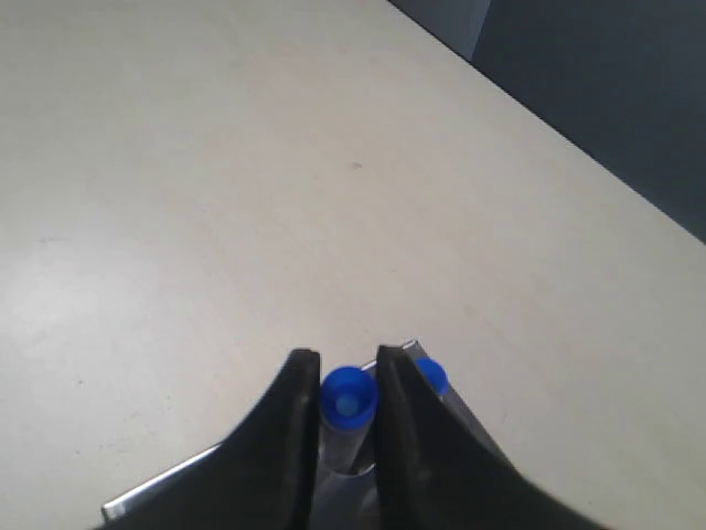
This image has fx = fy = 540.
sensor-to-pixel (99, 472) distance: 23 cm
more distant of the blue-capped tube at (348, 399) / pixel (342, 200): Pixel (342, 200)
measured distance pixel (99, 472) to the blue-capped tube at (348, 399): 17 cm
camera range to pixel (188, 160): 38 cm
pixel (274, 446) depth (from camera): 8 cm
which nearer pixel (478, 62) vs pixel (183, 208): Pixel (183, 208)
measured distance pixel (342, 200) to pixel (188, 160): 11 cm
